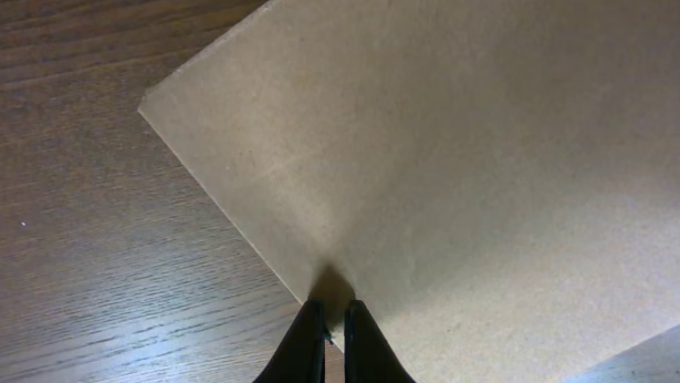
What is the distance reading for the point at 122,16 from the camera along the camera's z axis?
16.1 centimetres

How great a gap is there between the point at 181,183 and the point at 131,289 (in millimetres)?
76

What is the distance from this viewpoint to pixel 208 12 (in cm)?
16.2

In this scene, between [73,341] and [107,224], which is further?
[73,341]

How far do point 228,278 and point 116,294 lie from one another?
67 mm

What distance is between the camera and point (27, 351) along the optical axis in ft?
0.720

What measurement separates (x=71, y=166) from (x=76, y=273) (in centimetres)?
6.5

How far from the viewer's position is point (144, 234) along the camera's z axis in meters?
0.198

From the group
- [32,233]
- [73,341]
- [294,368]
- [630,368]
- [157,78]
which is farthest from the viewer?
[630,368]

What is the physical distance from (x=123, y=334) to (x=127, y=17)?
18.1 centimetres

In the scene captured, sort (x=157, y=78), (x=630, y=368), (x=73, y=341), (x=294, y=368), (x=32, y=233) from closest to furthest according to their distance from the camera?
(x=294, y=368), (x=157, y=78), (x=32, y=233), (x=73, y=341), (x=630, y=368)

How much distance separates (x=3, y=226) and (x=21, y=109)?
0.067 m

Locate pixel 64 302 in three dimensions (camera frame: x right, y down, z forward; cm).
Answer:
(-16.2, 6.5, 20.9)

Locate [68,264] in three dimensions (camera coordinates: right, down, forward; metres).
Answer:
(-0.154, 0.041, 0.201)

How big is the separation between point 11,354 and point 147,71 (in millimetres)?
199

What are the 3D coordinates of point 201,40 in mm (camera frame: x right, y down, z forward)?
(-64, -70, 166)

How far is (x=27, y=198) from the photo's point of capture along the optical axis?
0.613 ft

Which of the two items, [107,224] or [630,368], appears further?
[630,368]

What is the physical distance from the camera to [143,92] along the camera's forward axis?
17.2 centimetres

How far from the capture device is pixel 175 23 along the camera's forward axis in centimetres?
16.3

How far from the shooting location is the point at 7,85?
0.168 meters

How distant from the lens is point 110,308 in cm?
21.2

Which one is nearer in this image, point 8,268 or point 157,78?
point 157,78
